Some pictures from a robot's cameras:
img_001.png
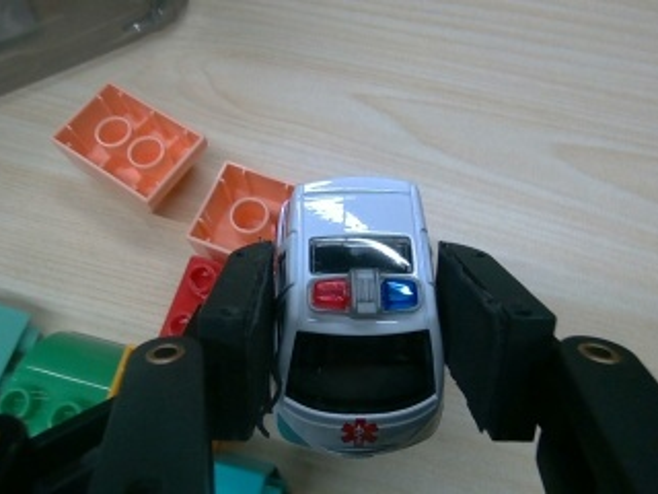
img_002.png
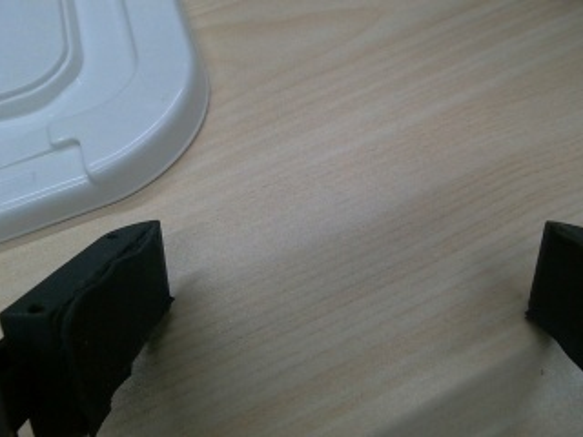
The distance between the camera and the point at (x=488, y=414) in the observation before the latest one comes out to 7.4 cm.
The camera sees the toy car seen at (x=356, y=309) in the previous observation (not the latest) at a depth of 7.6 cm.
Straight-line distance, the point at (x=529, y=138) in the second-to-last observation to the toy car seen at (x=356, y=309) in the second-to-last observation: 15.0 cm.
